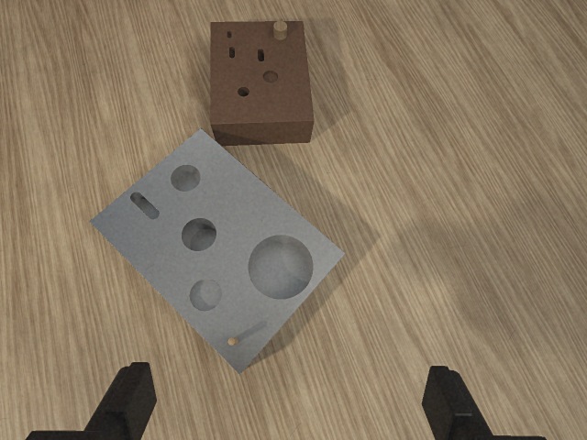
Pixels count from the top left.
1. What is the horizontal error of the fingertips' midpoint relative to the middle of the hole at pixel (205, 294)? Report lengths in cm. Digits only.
6.8
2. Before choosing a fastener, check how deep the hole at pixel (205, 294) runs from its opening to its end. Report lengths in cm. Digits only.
0.6
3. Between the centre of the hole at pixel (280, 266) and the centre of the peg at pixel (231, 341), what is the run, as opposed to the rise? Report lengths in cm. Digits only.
5.8
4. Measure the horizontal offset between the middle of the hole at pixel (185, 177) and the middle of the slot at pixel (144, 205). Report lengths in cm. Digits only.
3.5
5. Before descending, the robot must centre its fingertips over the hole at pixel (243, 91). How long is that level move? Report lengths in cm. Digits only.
21.0
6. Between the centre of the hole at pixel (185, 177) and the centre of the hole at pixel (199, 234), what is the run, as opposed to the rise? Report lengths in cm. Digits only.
4.6
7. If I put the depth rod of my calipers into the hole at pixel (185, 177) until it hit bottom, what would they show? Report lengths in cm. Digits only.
1.5
